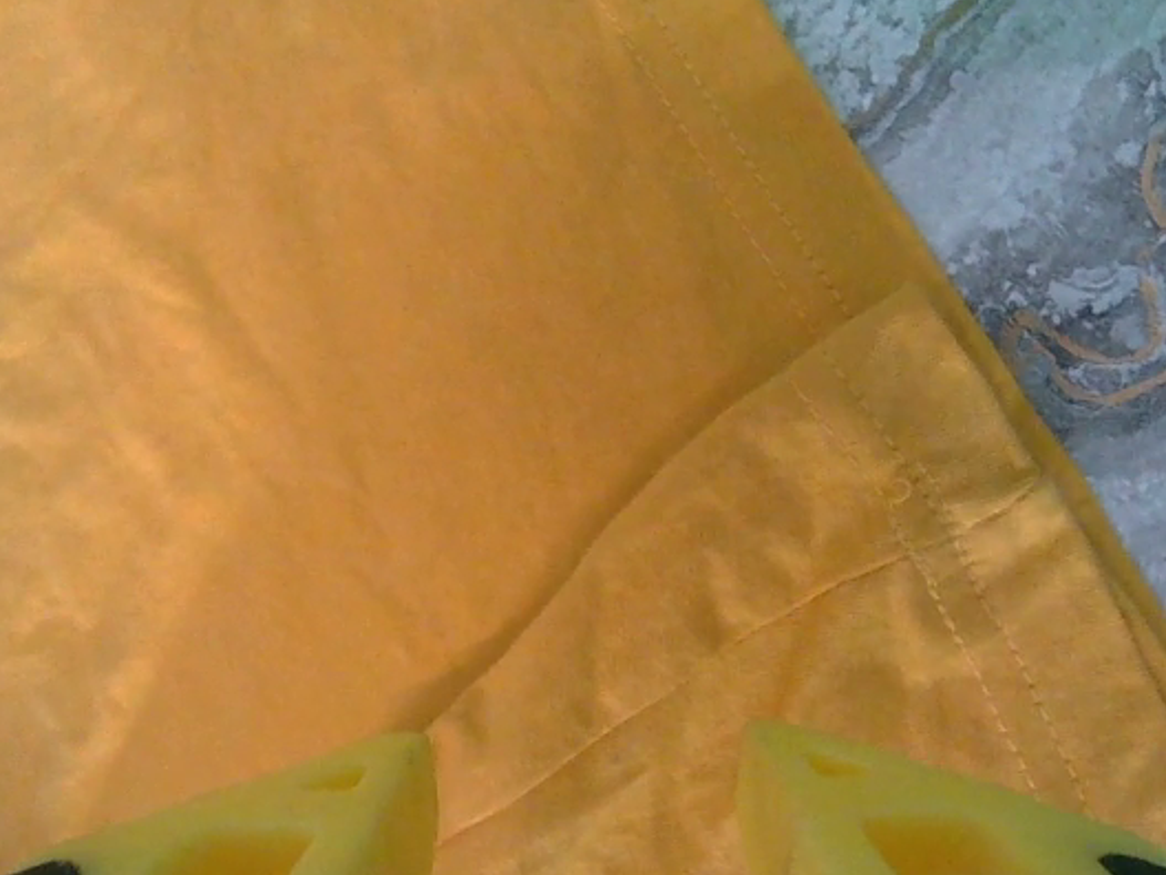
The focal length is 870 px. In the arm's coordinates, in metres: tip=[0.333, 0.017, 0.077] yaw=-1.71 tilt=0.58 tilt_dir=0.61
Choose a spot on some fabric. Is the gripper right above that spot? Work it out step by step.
Fabric: pixel (405, 321)
Going straight down, the gripper lands at: (715, 649)
Gap right in the picture ≈ -0.063 m
Gap up in the picture ≈ 0.058 m
Picture right, in the arm's axes = (cos(yaw), sin(yaw)) = (cos(-1.71), sin(-1.71)) = (-0.139, -0.990)
Picture up, in the arm's axes = (-sin(yaw), cos(yaw)) = (0.990, -0.139)
Move = gap right × picture right + gap up × picture up = -0.063 × (-0.139, -0.990) + 0.058 × (0.990, -0.139) = (0.066, 0.054) m
Target = tip + move = (0.333, 0.017) + (0.066, 0.054) = (0.399, 0.071) m
Distance to move = √(0.066² + 0.054²) = 0.085 m
Lined up (within 0.02 m)? 0.085 ≥ 0.02, so no
